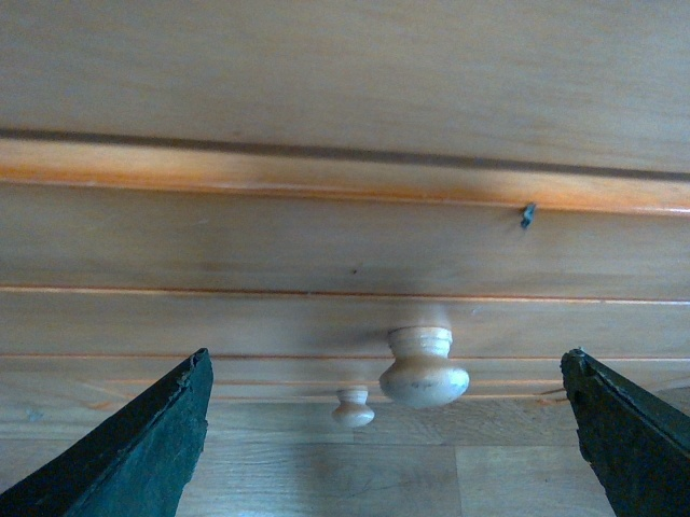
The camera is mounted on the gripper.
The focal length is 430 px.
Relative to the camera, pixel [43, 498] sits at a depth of 0.06 meters.
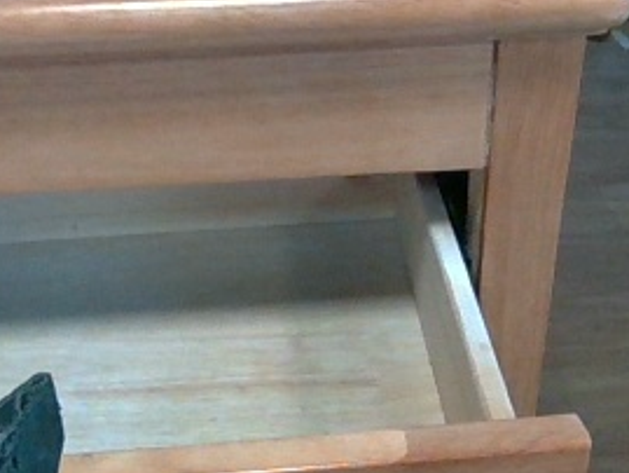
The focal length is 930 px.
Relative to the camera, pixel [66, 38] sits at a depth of 0.35 meters.
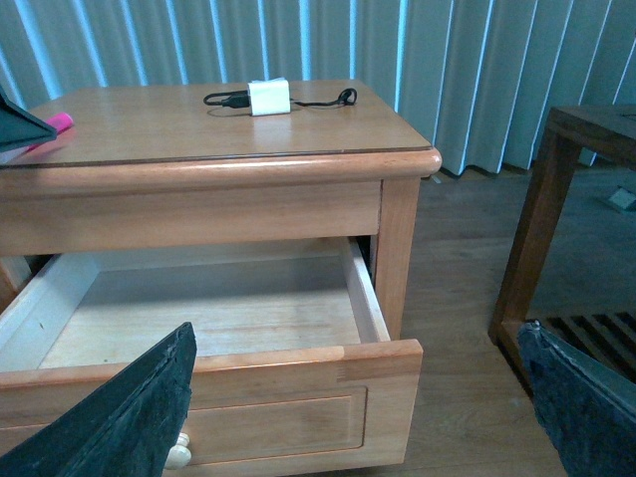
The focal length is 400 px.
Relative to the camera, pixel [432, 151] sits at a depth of 0.37 meters.
